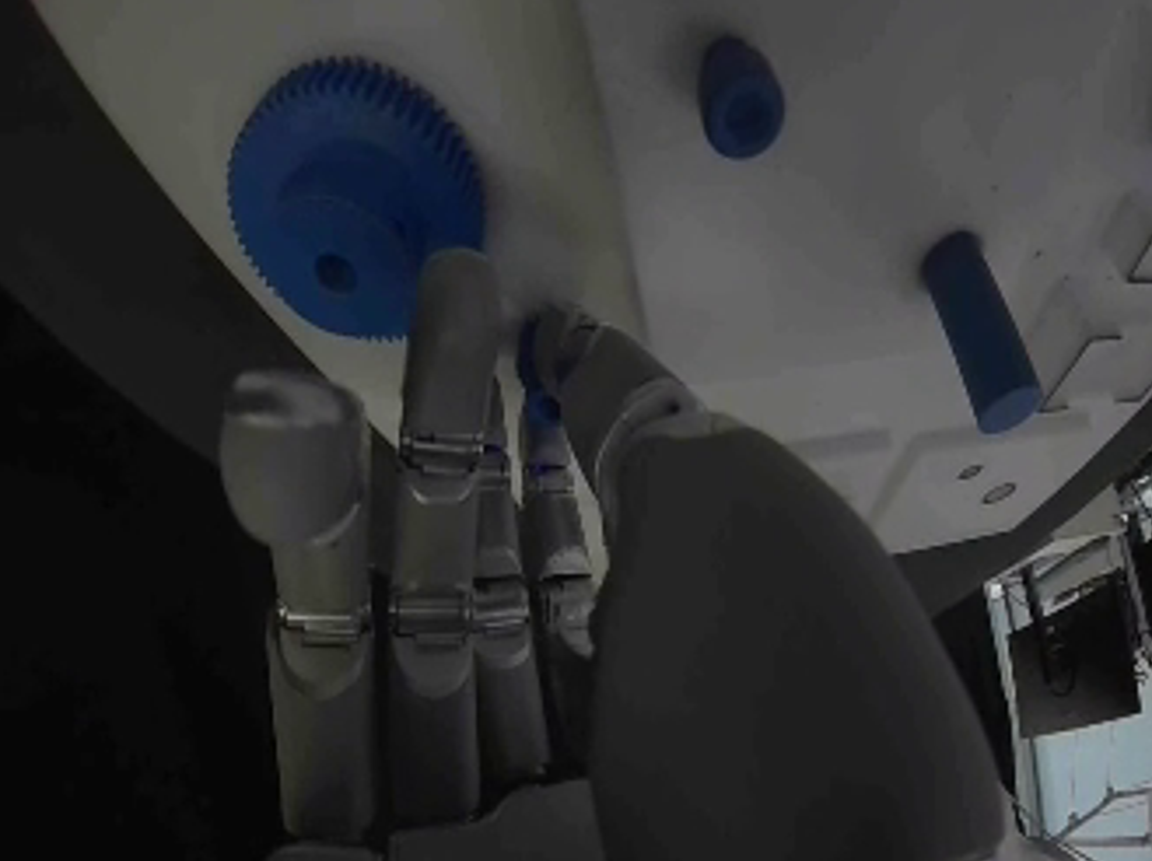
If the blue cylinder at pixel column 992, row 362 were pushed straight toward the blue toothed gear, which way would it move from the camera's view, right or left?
left
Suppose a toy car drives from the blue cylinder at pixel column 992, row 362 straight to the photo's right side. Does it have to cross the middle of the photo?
no
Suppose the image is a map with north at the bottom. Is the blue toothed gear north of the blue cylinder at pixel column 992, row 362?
no
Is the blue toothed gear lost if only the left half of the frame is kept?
no
